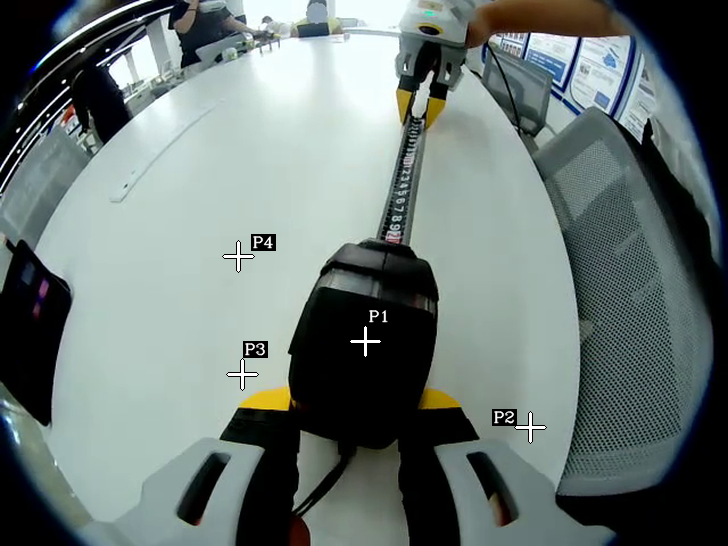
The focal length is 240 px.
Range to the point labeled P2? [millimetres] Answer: 120
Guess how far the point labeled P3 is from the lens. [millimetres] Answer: 138
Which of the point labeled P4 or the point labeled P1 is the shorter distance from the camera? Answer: point labeled P1
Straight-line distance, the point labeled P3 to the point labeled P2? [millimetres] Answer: 215
